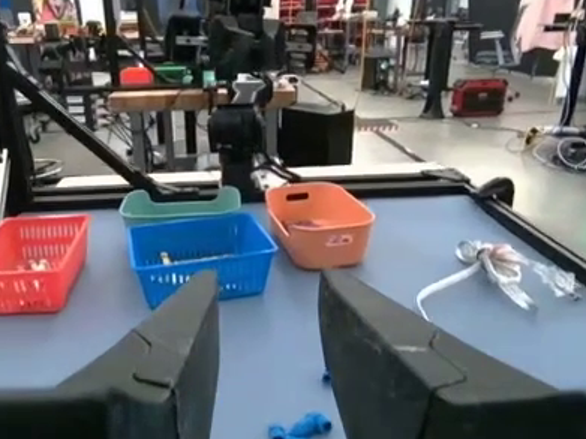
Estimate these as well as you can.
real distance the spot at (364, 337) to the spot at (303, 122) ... 283.0 centimeters
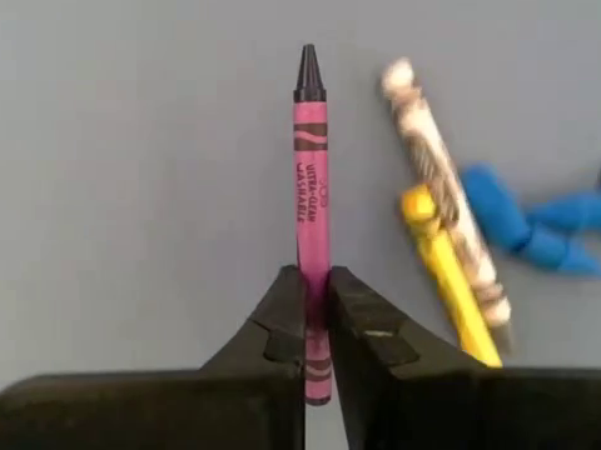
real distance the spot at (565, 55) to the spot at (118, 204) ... 13.8 centimeters
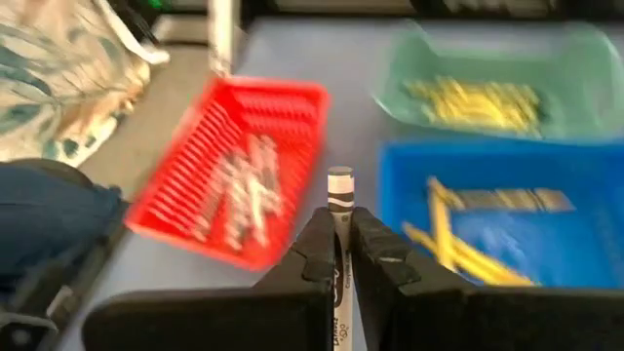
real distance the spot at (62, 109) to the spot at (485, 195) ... 195.0 centimeters
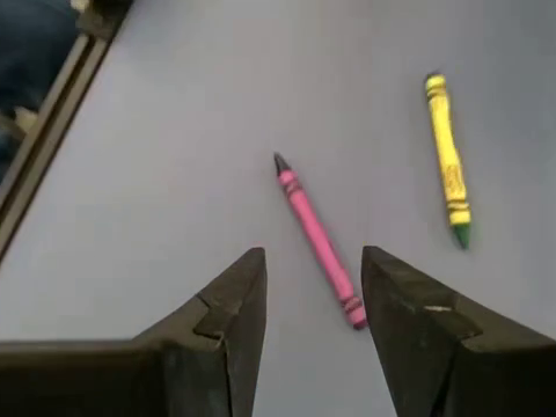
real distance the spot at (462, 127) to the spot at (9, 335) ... 24.7 centimeters
